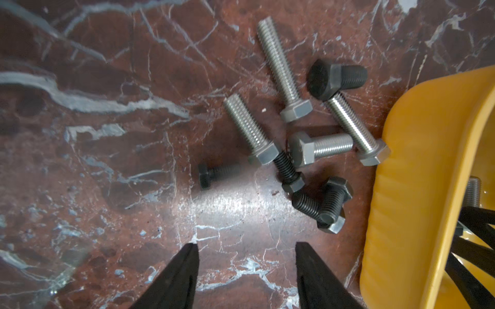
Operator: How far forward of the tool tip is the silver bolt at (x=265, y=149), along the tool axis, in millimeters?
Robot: About 44 millimeters.
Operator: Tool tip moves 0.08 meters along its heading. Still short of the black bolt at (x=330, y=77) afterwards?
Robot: No.
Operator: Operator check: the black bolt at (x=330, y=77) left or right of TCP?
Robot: I'd say right.
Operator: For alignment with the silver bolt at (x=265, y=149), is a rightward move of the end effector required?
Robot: Yes.
